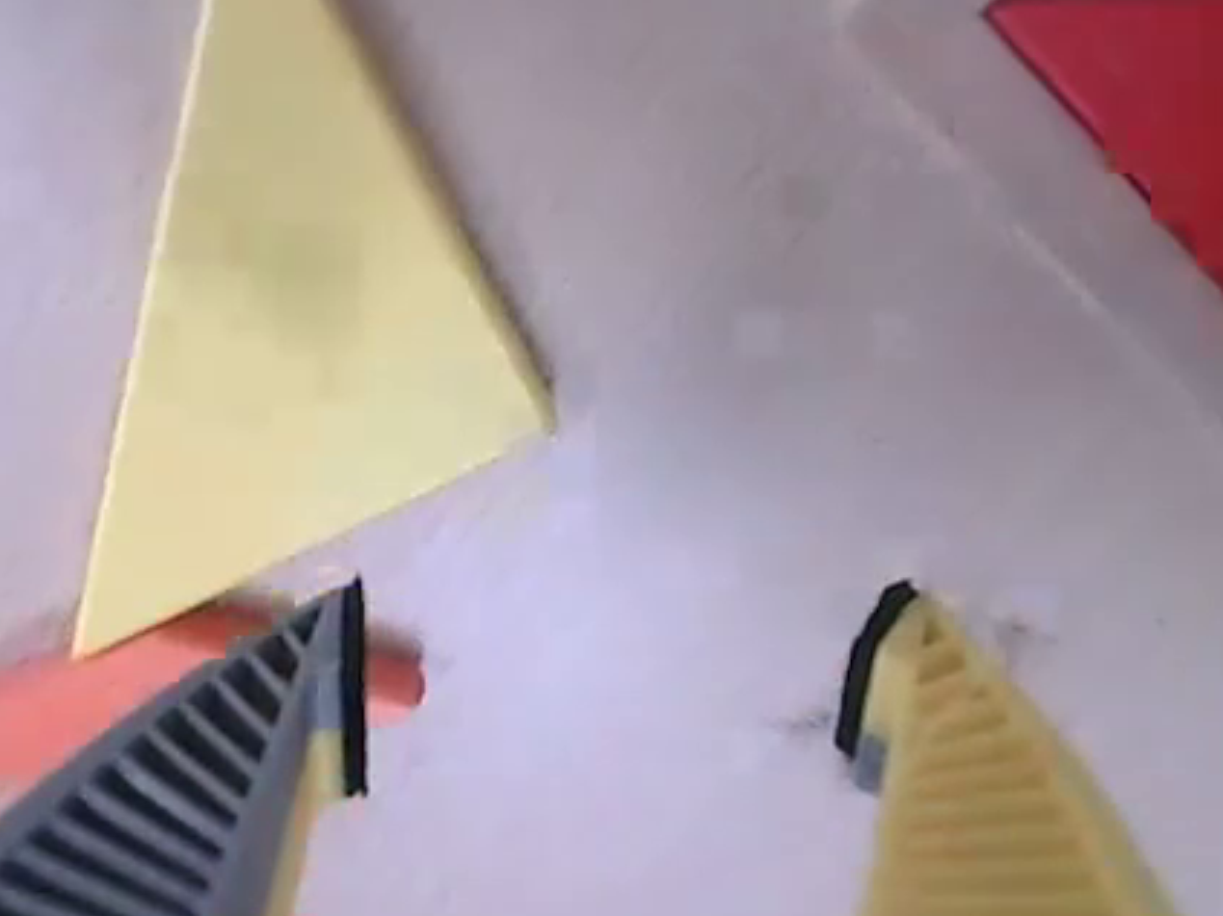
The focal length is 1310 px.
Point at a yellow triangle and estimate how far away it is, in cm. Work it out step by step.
Position in the image: (331, 362)
Opposite edges: (154, 255), (511, 327)
Apparent span = sqrt((511 - 154)^2 + (327 - 255)^2) = 364 px
Physical span: about 3.9 cm
Distance = focal length * physical span / apparent span = 1310 * 3.9 / 364 = 14.0 cm
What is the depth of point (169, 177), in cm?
13.6
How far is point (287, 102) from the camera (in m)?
0.133
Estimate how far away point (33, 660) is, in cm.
16.5
